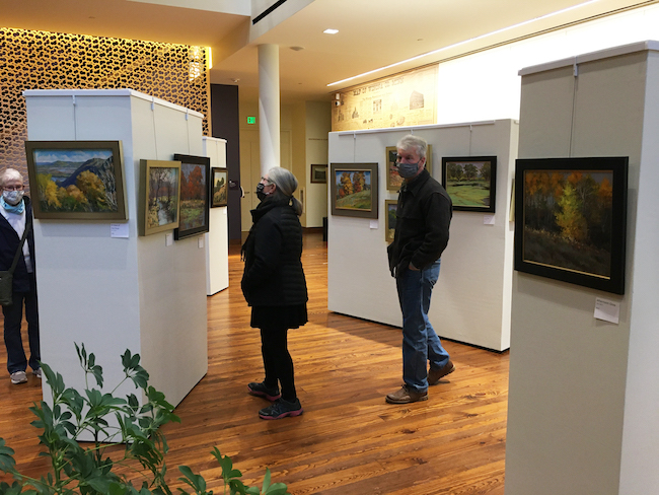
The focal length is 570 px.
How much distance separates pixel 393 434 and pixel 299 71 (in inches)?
419

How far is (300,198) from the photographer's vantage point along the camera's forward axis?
61.9 feet

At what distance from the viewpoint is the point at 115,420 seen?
417 cm

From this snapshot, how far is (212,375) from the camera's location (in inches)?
215

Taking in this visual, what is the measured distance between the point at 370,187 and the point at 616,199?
4.82m

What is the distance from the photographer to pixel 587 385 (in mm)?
2576

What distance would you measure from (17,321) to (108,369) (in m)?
1.78

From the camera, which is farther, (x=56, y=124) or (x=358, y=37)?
(x=358, y=37)

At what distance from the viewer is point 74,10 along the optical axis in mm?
9250

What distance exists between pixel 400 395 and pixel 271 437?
47.7 inches

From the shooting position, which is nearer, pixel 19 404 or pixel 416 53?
pixel 19 404

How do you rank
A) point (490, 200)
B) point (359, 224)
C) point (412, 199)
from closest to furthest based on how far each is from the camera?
1. point (412, 199)
2. point (490, 200)
3. point (359, 224)

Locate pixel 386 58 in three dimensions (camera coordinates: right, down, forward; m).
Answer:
(1.19, -3.92, 11.85)

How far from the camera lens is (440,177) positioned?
21.1ft

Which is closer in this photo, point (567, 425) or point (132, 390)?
point (567, 425)

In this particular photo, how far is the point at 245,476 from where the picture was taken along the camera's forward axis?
364cm

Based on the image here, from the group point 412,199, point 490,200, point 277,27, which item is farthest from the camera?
point 277,27

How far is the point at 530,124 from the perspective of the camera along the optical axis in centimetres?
280

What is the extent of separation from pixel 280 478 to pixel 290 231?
1.67m

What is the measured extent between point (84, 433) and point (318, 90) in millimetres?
13410

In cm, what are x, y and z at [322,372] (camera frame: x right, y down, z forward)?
(-6, 121, 552)

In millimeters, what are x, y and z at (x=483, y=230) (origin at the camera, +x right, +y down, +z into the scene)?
(1629, -177, 6059)

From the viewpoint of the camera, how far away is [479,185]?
237 inches
